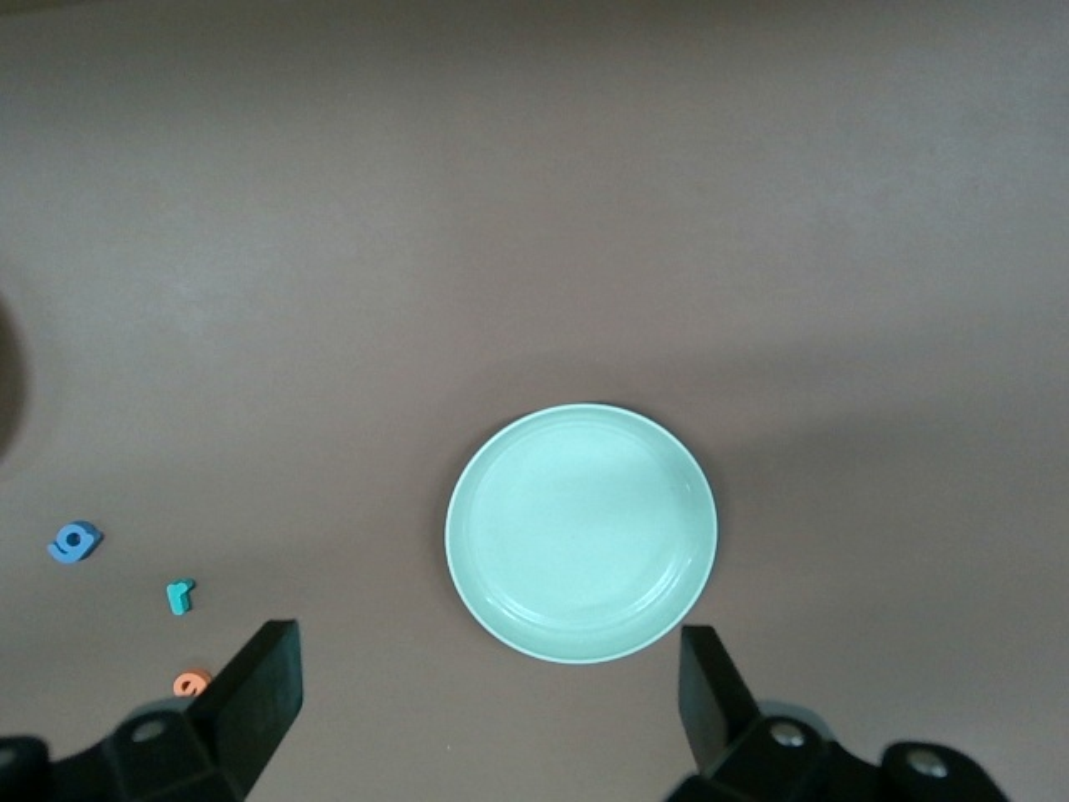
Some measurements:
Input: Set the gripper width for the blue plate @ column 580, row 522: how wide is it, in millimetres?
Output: 196 mm
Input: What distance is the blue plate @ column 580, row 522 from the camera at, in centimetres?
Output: 48.8 cm
